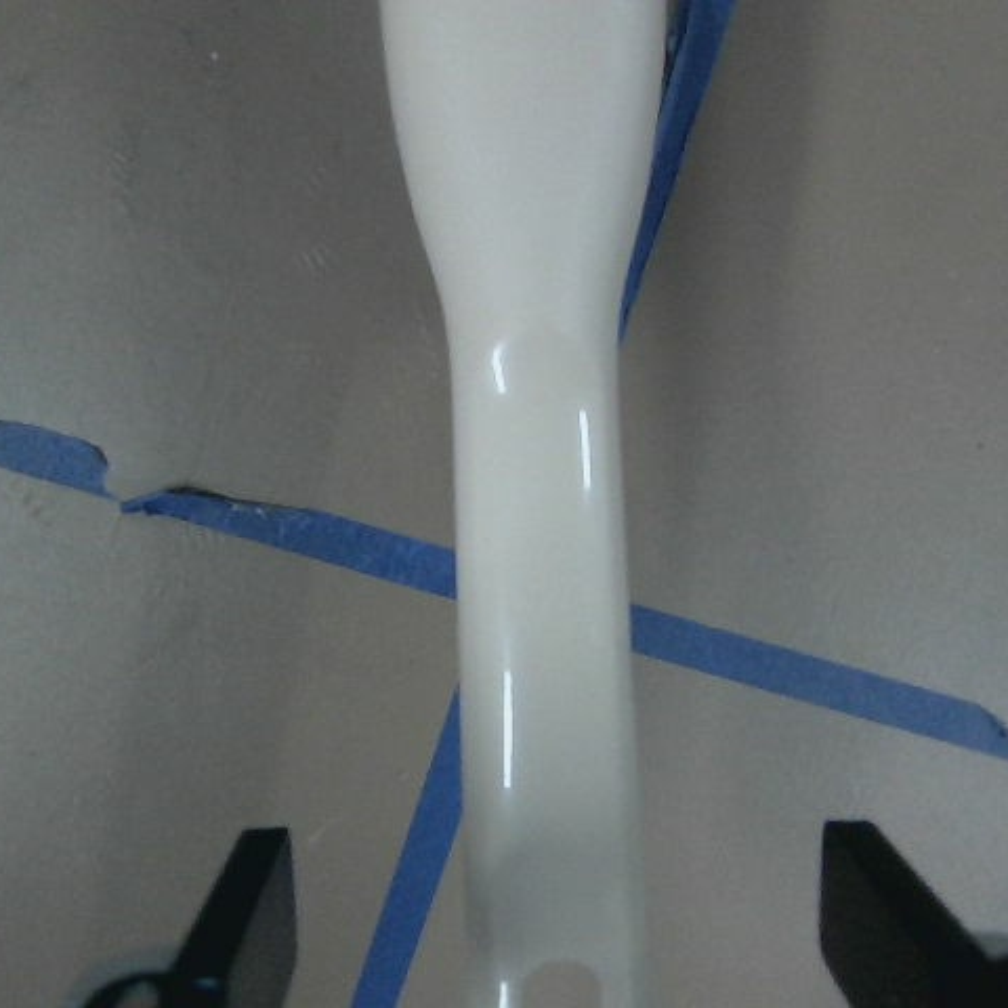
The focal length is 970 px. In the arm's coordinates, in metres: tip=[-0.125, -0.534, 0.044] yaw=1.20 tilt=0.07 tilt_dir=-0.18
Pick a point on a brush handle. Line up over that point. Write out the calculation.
Brush handle: at (526, 99)
Going straight down, the gripper lands at: (554, 862)
Offset right in the image ≈ -0.005 m
Offset up in the image ≈ 0.116 m
Image right, in the arm's axes = (cos(yaw), sin(yaw)) = (cos(1.20), sin(1.20)) = (0.362, 0.932)
Image up, in the arm's axes = (-sin(yaw), cos(yaw)) = (-0.932, 0.362)
Move = offset right * image right + offset up * image up = -0.005 * (0.362, 0.932) + 0.116 * (-0.932, 0.362) = (-0.110, 0.037) m
New position = tip + move = (-0.125, -0.534) + (-0.110, 0.037) = (-0.235, -0.497) m
Length of the move = sqrt((-0.110)^2 + 0.037^2) = 0.116 m
Lined up before moving (within 0.02 m)? 0.116 >= 0.02, so no
